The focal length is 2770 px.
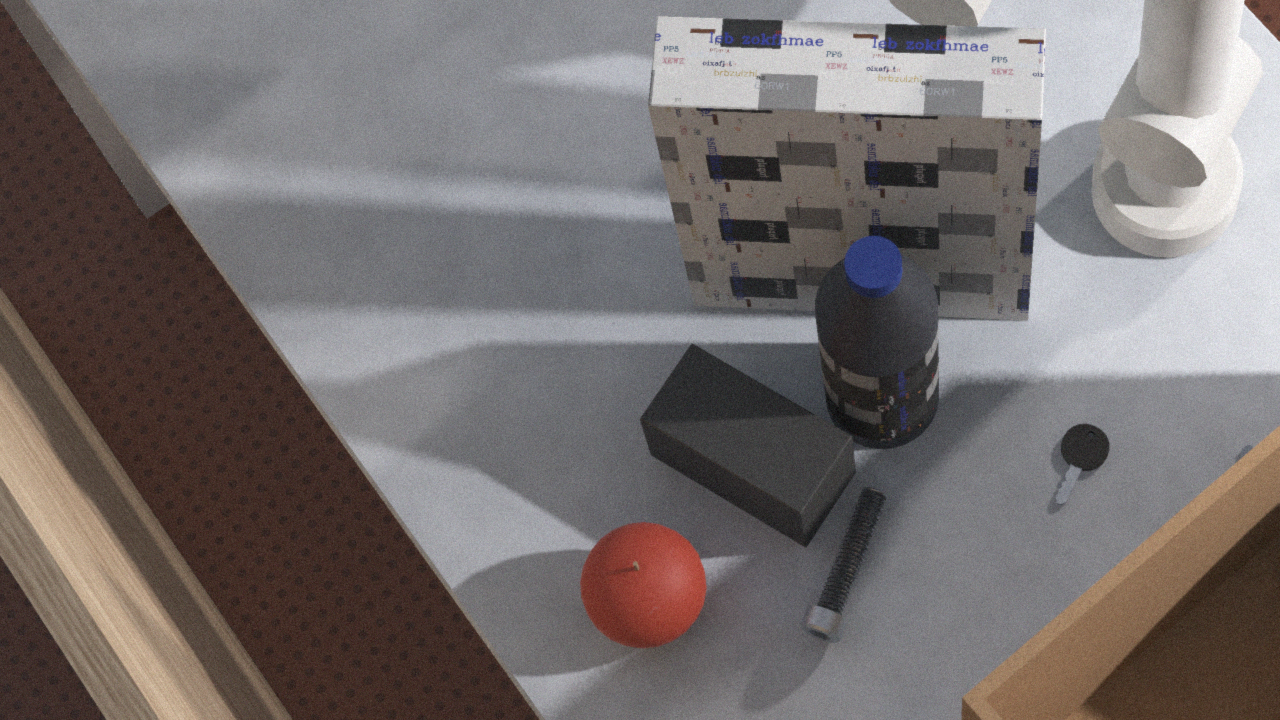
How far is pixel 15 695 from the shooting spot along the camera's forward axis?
2304 mm

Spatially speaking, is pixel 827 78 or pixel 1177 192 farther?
pixel 1177 192

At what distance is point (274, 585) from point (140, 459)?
0.552 ft

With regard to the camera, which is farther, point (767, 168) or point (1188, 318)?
point (1188, 318)

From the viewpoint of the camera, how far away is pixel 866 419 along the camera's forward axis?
1581 mm

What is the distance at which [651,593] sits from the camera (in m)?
1.543

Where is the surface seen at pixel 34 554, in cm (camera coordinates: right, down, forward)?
(-28.5, 9.1, 130.1)

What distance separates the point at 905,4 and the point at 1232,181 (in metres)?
0.218

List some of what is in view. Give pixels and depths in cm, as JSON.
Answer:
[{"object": "box", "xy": [850, 155], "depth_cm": 145.0}, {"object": "bolt", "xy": [844, 570], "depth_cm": 158.2}]

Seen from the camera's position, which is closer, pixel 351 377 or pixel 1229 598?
pixel 1229 598

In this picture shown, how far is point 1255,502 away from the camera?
144.7cm

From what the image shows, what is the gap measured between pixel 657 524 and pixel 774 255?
16.8 cm

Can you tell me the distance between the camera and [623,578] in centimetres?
154.6

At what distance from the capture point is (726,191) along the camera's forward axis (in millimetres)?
1507

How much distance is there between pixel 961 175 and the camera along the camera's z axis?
57.50 inches

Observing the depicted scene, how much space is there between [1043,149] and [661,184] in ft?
0.767

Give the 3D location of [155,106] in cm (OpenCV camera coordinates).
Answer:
(-30.8, -16.1, 175.8)

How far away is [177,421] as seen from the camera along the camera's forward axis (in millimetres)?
2376
